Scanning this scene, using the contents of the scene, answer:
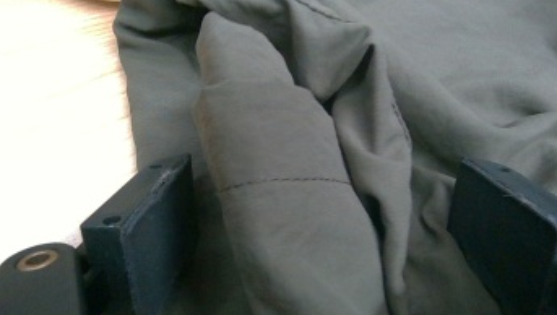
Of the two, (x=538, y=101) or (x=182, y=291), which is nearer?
(x=182, y=291)

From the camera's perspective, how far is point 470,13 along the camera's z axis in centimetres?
16.4

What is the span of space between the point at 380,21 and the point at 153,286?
0.424 feet

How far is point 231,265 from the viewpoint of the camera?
85 millimetres

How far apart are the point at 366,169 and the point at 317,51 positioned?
0.115 ft

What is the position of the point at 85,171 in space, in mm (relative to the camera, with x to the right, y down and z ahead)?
(-58, 4, 107)

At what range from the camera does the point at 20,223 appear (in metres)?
0.10

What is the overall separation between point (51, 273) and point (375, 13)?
0.14 m

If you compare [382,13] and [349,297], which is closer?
[349,297]

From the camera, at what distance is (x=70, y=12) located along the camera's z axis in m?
0.14

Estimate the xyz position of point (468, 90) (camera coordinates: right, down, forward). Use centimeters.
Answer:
(7.3, -2.6, 13.2)

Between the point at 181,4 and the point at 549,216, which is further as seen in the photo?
the point at 181,4

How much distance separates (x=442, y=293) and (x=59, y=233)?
0.10 meters

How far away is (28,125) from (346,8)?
0.356ft

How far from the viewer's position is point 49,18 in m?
0.13

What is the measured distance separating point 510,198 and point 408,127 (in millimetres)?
46

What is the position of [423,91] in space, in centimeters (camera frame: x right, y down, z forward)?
(4.7, -2.1, 11.4)

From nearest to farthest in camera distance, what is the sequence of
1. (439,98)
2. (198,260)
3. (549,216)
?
(549,216)
(198,260)
(439,98)

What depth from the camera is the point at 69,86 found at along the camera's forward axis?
0.12m

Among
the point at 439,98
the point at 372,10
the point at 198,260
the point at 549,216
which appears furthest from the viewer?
the point at 372,10

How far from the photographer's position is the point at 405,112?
0.375 feet

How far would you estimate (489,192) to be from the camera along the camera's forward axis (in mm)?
80

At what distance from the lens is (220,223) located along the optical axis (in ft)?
0.29
